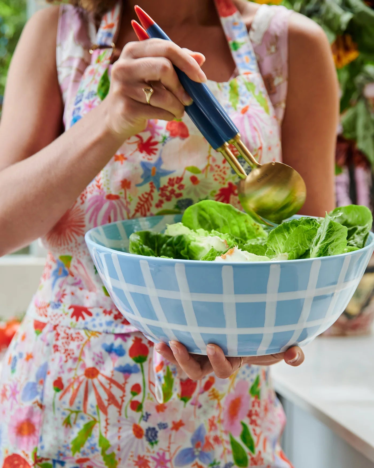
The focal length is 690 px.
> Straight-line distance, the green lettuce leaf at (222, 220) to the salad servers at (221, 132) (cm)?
approx 11.6 centimetres
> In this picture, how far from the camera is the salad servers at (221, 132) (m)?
About 0.619 metres from the camera.
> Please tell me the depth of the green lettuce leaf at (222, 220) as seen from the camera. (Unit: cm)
Depth: 70.4 centimetres.
